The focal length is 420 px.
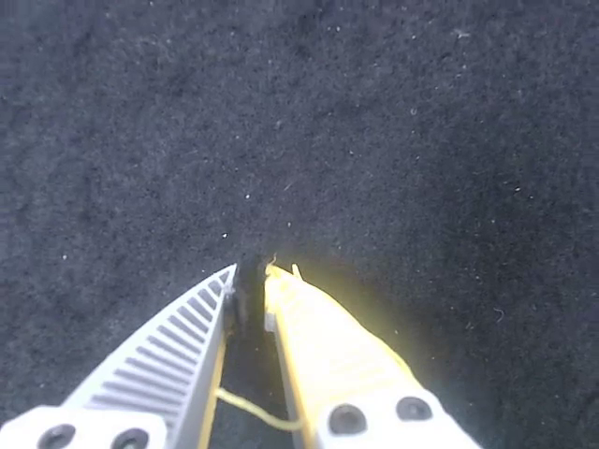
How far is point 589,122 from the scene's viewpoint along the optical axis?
13.4cm

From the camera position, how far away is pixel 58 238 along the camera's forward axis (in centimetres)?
12.3

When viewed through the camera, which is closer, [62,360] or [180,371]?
[180,371]

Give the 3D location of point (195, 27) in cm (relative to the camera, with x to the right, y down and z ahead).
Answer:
(-2.7, -5.5, 12.3)

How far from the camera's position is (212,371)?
0.313 ft

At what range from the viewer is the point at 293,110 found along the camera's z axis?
126mm

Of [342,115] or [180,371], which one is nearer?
[180,371]

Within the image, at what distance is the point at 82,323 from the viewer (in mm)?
125

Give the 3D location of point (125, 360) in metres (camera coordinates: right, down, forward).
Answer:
(-0.033, 0.029, 0.088)

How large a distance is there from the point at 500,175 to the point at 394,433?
9.4 cm

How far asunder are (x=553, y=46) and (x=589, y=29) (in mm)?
14

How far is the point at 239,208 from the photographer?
0.127 meters

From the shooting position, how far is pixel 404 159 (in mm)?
130

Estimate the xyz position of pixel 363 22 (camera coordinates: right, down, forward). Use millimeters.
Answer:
(22, -58, 126)

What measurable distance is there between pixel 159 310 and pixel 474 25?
0.417ft

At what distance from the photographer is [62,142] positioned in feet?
0.400

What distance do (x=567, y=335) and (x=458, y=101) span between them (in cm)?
8.3

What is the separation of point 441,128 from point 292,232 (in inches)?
2.17

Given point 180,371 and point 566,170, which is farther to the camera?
point 566,170

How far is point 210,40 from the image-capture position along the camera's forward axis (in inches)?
4.85

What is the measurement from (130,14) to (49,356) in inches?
3.98
